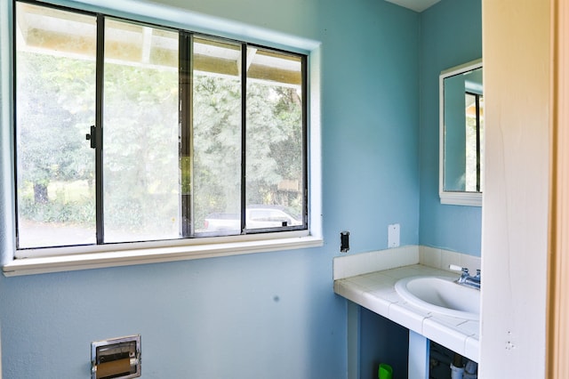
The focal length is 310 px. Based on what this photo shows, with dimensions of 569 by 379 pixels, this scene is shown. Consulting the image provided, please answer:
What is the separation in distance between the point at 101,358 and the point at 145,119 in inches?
37.5

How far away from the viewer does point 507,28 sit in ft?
1.57

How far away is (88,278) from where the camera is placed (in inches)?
45.8

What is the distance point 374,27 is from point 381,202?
0.98 m

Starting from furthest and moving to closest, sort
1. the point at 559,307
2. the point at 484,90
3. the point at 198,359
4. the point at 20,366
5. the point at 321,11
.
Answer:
the point at 321,11 → the point at 198,359 → the point at 20,366 → the point at 484,90 → the point at 559,307

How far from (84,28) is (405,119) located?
5.43ft

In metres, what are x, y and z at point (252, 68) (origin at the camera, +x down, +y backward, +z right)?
(-0.60, -1.55, -0.16)

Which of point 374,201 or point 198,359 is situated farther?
point 374,201

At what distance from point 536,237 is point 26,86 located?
61.5 inches

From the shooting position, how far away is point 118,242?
50.7 inches

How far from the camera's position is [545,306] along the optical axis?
0.43 meters

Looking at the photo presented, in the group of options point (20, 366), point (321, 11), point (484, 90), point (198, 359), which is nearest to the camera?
point (484, 90)

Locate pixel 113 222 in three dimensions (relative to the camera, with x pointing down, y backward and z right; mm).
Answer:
(137, -1287, -701)

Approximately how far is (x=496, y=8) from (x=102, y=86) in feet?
4.31

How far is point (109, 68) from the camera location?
1273 millimetres

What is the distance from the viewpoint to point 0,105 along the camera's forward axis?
3.51 feet

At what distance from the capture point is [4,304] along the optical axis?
106cm

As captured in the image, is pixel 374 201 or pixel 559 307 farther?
pixel 374 201

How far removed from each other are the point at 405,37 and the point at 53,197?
1.97m

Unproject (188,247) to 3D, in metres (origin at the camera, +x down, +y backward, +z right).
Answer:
(0.25, -1.35, -0.41)

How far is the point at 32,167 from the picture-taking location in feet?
3.86

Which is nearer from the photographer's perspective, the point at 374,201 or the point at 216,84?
the point at 216,84

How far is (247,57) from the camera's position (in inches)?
60.7
